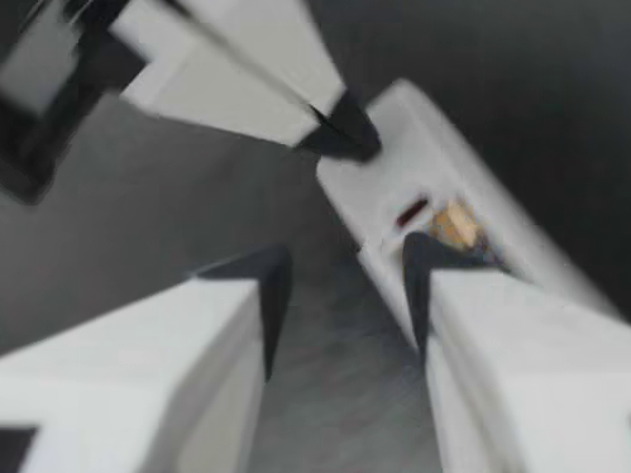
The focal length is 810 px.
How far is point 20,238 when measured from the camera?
42.5 centimetres

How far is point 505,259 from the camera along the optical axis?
9.19 inches

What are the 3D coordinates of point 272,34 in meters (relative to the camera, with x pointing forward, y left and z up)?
(0.214, 0.011, 0.053)

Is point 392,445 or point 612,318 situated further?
point 392,445

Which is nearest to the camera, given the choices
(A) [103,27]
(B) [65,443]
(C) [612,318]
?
(B) [65,443]

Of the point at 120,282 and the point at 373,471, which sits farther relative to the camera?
the point at 120,282

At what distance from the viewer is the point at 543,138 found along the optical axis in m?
0.265

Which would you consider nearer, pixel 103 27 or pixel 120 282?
pixel 103 27

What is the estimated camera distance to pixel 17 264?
422 mm

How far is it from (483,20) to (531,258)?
0.103 m

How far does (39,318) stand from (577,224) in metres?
0.269

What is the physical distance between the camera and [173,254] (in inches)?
13.89

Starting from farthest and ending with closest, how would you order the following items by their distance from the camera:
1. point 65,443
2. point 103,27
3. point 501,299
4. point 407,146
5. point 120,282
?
point 120,282 → point 407,146 → point 103,27 → point 501,299 → point 65,443

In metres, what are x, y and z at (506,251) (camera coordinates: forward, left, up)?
(0.233, -0.055, -0.004)

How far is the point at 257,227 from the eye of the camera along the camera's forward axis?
0.328 m

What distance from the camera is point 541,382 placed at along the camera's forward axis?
0.064 metres

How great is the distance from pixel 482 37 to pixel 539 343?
0.235m

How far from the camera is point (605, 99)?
25.6cm

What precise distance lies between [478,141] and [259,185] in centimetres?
9.7

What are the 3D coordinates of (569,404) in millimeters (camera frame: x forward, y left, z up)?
(62, -20, -13)

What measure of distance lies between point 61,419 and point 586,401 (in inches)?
1.61

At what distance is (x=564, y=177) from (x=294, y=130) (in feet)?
0.290

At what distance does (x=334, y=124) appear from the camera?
246mm
